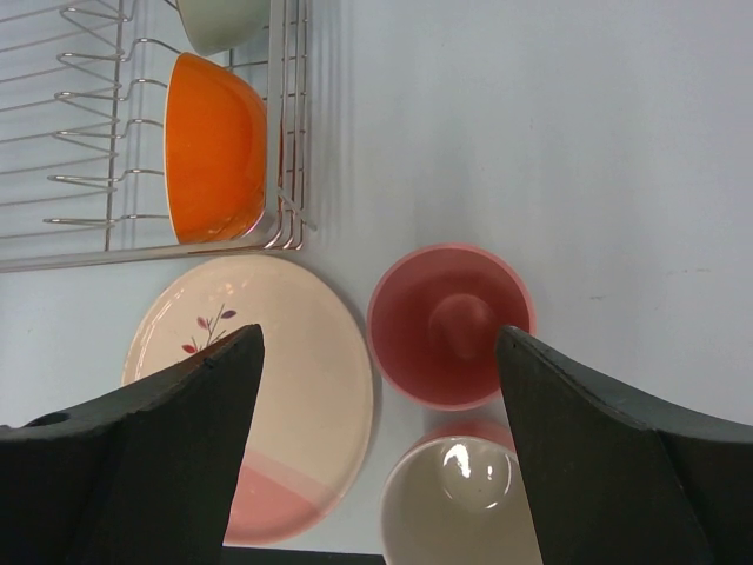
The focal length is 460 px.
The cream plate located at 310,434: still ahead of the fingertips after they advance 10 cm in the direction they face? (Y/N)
N
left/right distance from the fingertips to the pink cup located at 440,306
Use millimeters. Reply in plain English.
The off-center distance of the pink cup located at 440,306 from the gripper centerline is 41 mm right.
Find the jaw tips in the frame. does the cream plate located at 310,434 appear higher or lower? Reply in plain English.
In the frame, the cream plate located at 310,434 appears lower than the jaw tips.
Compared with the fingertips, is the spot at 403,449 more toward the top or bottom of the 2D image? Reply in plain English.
The spot at 403,449 is nearer the bottom of the 2D image than the fingertips.
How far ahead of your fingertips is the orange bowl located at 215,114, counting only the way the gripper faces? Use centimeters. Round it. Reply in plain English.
Only counting the approach direction, the orange bowl located at 215,114 is forward of the fingertip plane by 13 cm.
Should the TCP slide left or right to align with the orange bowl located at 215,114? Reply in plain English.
With respect to the fingers, the orange bowl located at 215,114 is located on the left.
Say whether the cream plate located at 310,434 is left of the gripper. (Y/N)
Y
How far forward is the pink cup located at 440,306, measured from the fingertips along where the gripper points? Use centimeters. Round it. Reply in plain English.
Projected onto the approach axis, the distance from the fingertips to the pink cup located at 440,306 comes to 11 cm.
